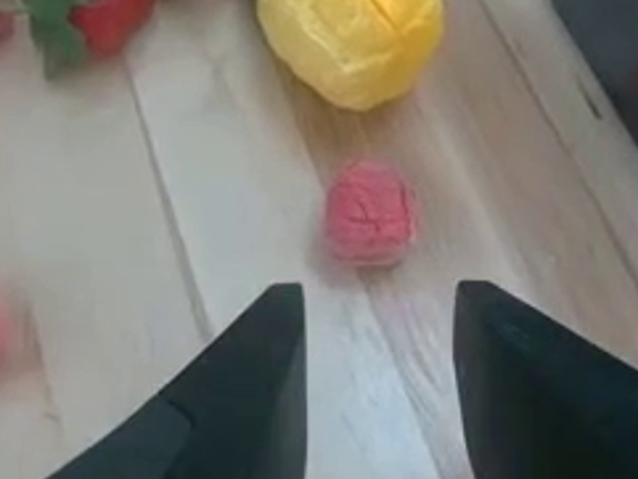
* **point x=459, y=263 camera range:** 25.0 cm.
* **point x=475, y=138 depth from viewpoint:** 26.7 cm.
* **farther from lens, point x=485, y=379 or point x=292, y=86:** Point x=292, y=86.
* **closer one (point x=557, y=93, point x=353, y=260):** Point x=353, y=260.
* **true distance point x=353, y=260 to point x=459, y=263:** 3.4 cm.
